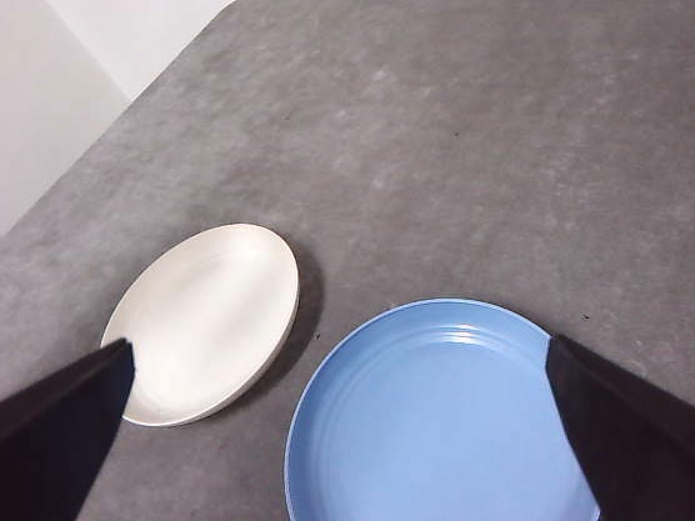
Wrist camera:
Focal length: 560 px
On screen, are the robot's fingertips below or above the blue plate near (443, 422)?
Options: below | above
above
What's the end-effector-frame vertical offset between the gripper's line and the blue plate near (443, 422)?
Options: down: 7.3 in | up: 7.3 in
down: 7.3 in
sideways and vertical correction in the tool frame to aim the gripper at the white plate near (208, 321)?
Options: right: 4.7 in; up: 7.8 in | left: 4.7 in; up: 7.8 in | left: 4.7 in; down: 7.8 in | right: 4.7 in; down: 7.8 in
left: 4.7 in; down: 7.8 in
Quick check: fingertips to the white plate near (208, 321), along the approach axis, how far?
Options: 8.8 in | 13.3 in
13.3 in
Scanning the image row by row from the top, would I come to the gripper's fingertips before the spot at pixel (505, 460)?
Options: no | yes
yes
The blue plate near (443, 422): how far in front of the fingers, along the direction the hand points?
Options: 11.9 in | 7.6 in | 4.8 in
7.6 in
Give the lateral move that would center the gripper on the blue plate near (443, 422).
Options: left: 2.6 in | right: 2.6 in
right: 2.6 in
